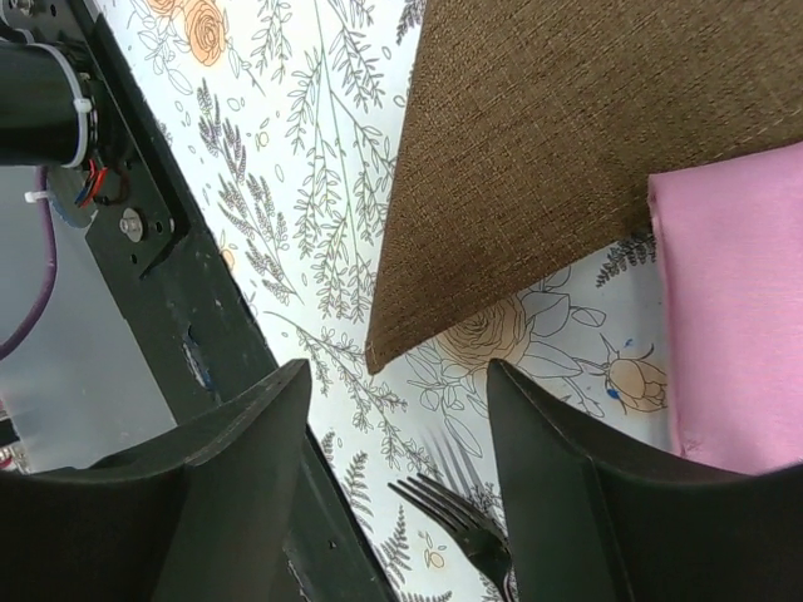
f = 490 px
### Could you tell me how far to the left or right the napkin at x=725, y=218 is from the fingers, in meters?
right 0.075 m

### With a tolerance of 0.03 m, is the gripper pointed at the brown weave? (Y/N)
N

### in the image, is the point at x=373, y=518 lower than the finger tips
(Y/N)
Y

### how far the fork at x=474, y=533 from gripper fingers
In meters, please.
0.093 m

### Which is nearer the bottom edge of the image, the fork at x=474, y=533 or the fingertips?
the fork at x=474, y=533

